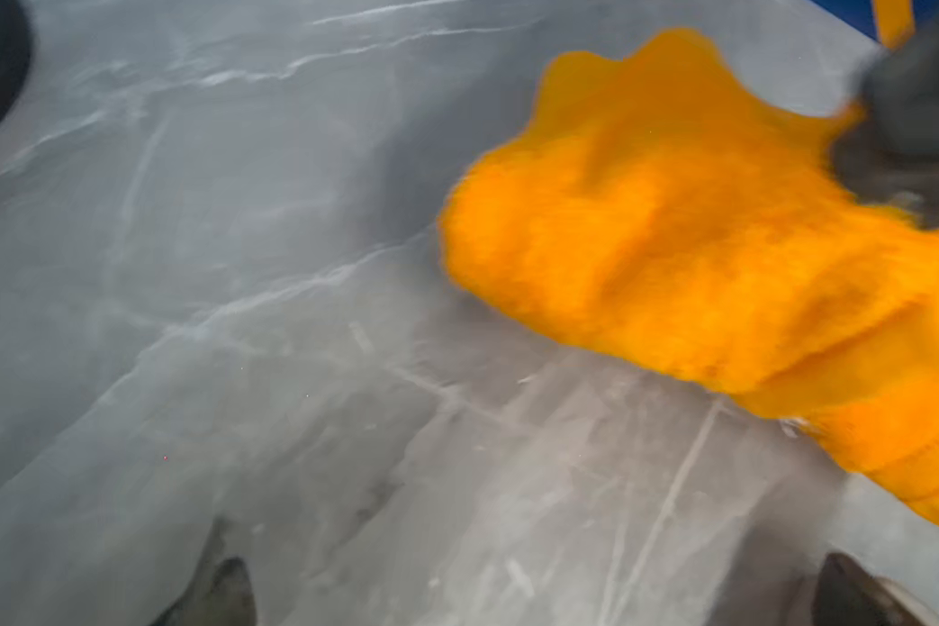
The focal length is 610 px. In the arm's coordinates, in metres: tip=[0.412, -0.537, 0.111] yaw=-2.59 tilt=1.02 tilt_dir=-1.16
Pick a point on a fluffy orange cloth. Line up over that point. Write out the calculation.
Fluffy orange cloth: pixel (663, 228)
Where the gripper would land: (473, 607)
Offset right in the image ≈ 0.036 m
Offset up in the image ≈ 0.078 m
Image right, in the arm's axes = (cos(yaw), sin(yaw)) = (cos(-2.59), sin(-2.59)) = (-0.852, -0.524)
Image up, in the arm's axes = (-sin(yaw), cos(yaw)) = (0.524, -0.852)
Move = offset right * image right + offset up * image up = 0.036 * (-0.852, -0.524) + 0.078 * (0.524, -0.852) = (0.010, -0.085) m
New position = tip + move = (0.412, -0.537) + (0.010, -0.085) = (0.422, -0.622) m
Distance to move = sqrt(0.010^2 + (-0.085)^2) = 0.086 m
Lined up before moving (within 0.02 m)? 0.086 >= 0.02, so no
